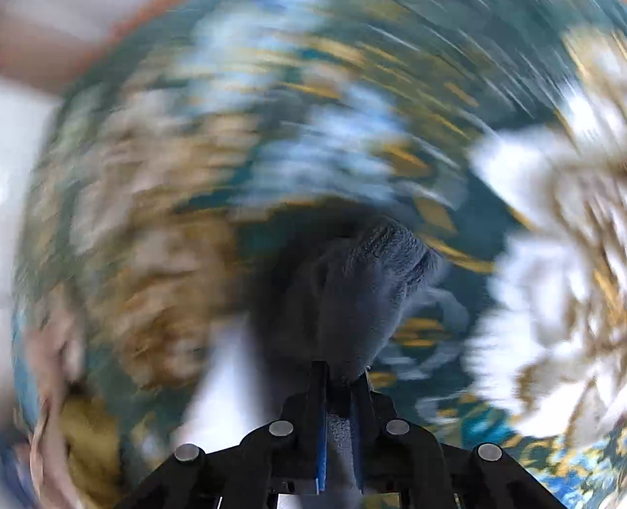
The point at x=529, y=452 is at a depth of 121 mm.
The direct distance between the point at x=414, y=204 and the point at x=555, y=411 works out to 163 mm.
From the lens, the point at x=505, y=152 is about 156 mm away.
The distance from the camera to the point at x=495, y=203 is 156 mm.
The camera is separated from the point at x=555, y=411 by 121 mm.
The point at x=454, y=128 lies at roughly 172 mm from the camera.
